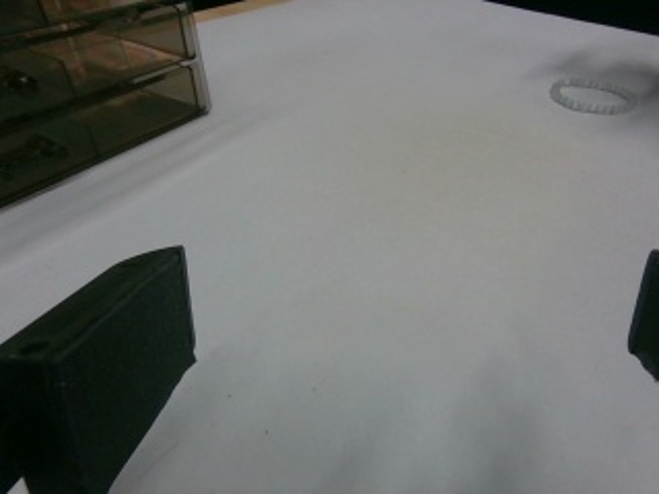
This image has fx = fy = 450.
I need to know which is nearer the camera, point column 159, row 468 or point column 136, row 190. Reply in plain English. Going with point column 159, row 468.
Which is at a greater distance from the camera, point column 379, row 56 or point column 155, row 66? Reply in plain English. It would be point column 379, row 56.
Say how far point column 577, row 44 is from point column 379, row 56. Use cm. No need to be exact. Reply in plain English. About 23cm.
